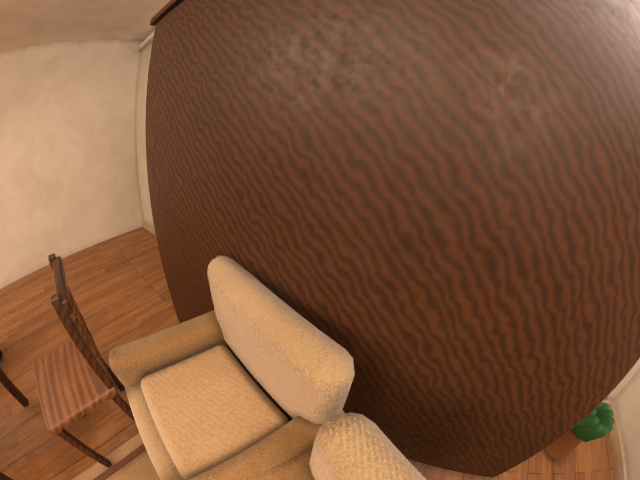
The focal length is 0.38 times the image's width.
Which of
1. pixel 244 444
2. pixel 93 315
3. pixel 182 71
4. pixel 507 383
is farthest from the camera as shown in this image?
pixel 93 315

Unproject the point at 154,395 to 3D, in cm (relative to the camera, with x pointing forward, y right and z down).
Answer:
(62.6, -62.4, 58.6)

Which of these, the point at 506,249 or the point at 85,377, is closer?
the point at 506,249

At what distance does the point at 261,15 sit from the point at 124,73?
3.485m

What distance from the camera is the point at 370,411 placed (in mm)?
816

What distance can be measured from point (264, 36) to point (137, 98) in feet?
11.413

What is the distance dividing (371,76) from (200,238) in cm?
92.1

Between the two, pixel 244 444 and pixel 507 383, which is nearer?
pixel 507 383

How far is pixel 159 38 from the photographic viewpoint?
76.8cm

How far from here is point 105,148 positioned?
2282 millimetres

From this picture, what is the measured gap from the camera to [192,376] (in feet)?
2.478

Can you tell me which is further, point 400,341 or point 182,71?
point 182,71

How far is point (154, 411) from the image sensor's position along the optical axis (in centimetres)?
56.9

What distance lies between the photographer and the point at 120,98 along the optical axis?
2.185 metres

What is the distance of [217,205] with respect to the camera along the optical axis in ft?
2.793

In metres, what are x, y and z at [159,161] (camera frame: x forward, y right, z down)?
(1.019, -0.834, -0.408)

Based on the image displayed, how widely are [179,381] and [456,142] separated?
3.793 feet

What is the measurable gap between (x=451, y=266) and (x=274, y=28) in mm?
800

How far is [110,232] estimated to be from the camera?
2.704 meters

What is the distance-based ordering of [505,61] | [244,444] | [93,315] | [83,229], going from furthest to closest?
[83,229] → [93,315] → [244,444] → [505,61]

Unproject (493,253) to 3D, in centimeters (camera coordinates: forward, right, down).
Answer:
(43.7, 38.2, 3.0)

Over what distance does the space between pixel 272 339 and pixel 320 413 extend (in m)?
0.256

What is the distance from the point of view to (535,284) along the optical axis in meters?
0.394
